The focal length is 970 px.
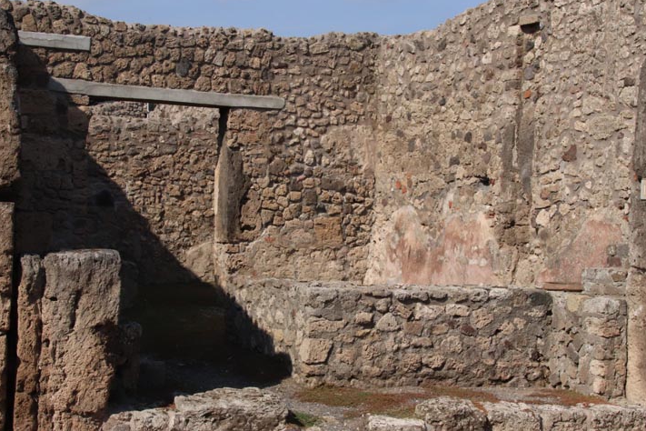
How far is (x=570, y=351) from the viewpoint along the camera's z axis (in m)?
7.38

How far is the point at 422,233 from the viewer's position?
11.1m

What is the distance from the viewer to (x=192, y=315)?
10828 mm

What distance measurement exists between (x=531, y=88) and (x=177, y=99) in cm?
418

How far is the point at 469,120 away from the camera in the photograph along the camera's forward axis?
10370 millimetres

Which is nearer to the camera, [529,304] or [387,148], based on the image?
[529,304]

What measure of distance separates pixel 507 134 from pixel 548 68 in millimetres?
831

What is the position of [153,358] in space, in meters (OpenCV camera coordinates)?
(-1.43, 1.21, 8.20)

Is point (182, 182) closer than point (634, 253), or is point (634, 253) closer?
point (634, 253)

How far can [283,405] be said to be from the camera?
619 cm

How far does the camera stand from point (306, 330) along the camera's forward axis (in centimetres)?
707

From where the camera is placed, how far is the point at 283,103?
38.9 ft

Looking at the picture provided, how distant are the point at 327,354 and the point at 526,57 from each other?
13.2 feet

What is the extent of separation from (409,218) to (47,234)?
13.8 feet

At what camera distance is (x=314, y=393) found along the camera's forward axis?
700 cm

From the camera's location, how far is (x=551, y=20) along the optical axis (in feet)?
29.7

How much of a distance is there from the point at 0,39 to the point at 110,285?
5.12 feet

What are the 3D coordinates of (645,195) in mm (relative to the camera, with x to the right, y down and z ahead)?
(2285, -145, 6848)

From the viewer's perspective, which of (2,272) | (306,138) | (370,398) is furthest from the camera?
(306,138)

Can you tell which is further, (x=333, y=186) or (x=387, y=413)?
(x=333, y=186)

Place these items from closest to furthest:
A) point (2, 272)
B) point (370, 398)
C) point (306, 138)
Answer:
point (2, 272)
point (370, 398)
point (306, 138)

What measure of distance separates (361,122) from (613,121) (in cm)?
481

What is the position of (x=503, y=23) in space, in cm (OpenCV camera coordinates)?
(183, -194, 977)
